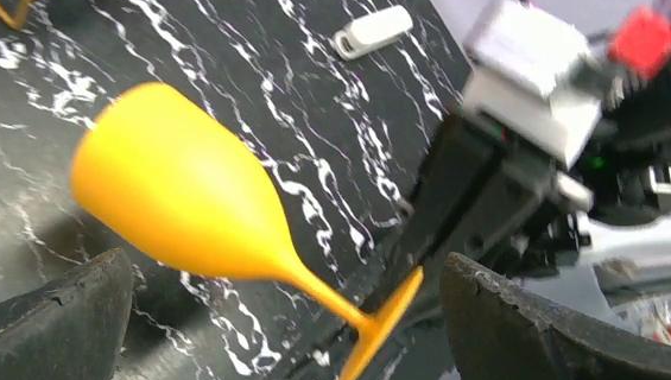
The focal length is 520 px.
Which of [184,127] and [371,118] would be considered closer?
[184,127]

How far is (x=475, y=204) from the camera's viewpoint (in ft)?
0.827

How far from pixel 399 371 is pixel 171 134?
367mm

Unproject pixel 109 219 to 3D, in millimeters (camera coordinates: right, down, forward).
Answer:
(-113, 15, 248)

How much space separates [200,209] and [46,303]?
14.1 centimetres

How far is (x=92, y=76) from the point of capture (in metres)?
0.392

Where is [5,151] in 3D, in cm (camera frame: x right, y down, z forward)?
(-23.0, -2.7, 33.8)

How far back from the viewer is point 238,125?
0.468 m

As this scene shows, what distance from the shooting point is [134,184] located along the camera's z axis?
23.5cm

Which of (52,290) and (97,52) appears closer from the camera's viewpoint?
(52,290)

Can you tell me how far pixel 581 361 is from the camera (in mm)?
80

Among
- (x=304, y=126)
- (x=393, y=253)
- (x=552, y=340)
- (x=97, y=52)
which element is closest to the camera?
(x=552, y=340)

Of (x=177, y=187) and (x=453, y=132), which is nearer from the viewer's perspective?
(x=177, y=187)

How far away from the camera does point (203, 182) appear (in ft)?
0.771

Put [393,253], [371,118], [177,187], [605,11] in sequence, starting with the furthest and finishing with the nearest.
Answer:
[605,11] → [371,118] → [393,253] → [177,187]

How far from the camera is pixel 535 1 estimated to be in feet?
2.247

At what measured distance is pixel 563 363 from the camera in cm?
8.5

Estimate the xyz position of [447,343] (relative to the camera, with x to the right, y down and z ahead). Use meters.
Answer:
(0.120, 0.166, 0.563)

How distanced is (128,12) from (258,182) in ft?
0.884

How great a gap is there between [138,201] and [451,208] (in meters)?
0.151

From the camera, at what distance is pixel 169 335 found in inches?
14.90

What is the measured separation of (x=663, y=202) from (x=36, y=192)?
0.415 meters

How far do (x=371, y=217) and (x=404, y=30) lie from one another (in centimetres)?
22.7
